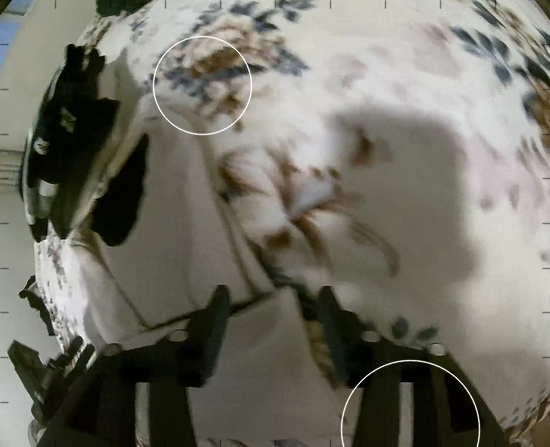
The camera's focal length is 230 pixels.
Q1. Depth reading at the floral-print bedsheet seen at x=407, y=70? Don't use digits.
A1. fourteen centimetres

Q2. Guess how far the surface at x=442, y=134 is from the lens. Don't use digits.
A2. thirteen centimetres

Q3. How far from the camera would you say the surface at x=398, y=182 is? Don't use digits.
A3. fifteen centimetres

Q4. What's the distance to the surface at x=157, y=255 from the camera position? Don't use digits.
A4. twenty-four centimetres

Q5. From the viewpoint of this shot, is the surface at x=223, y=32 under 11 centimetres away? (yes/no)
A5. no

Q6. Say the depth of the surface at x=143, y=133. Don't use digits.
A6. twenty-six centimetres

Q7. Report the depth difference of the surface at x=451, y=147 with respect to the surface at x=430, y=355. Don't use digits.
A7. seven centimetres

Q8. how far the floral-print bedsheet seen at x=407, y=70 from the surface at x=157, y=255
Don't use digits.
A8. thirty centimetres

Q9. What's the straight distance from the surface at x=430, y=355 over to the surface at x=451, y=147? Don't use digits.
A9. fourteen centimetres

